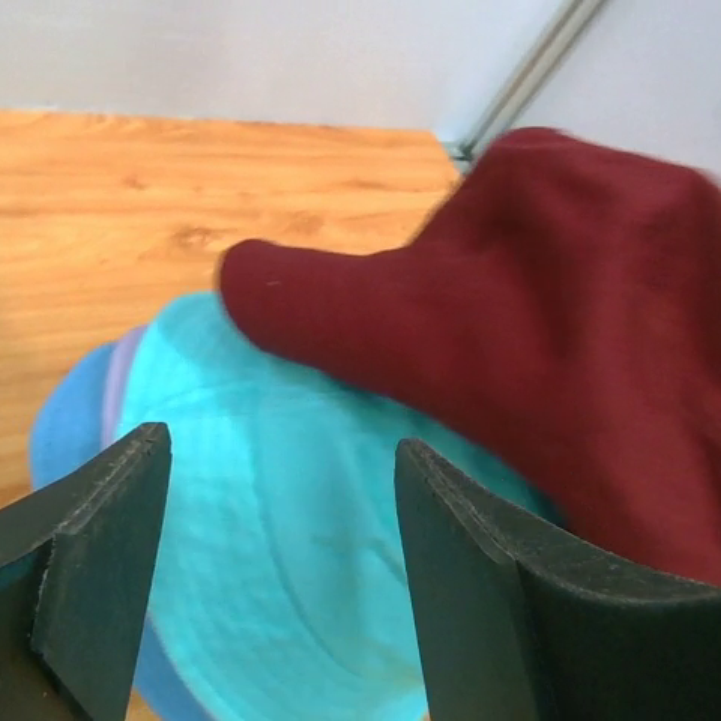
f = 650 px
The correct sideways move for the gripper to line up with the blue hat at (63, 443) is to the left.
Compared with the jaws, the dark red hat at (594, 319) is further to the right in the image.
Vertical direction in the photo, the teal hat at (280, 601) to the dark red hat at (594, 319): up.
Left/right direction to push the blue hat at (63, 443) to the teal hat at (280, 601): right.
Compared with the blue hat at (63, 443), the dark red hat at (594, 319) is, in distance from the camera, closer.
